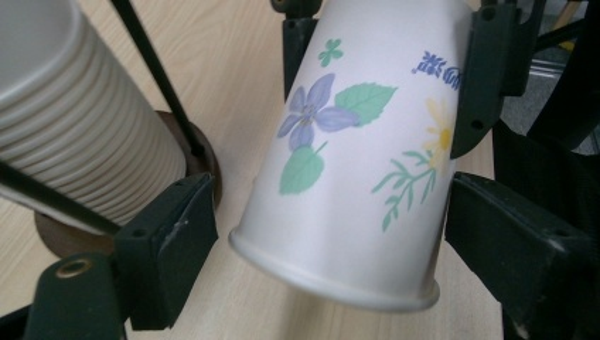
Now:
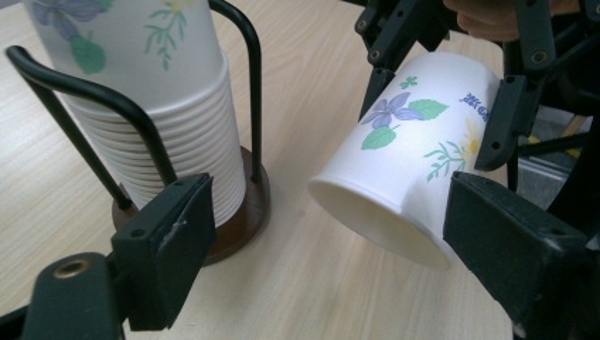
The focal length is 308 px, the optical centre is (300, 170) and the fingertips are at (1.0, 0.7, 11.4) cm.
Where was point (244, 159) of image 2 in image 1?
[169, 127]
